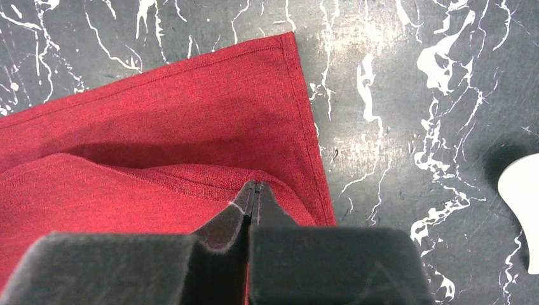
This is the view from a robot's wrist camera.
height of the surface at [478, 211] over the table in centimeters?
0 centimeters.
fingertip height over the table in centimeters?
10 centimeters.
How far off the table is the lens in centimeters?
23 centimeters.
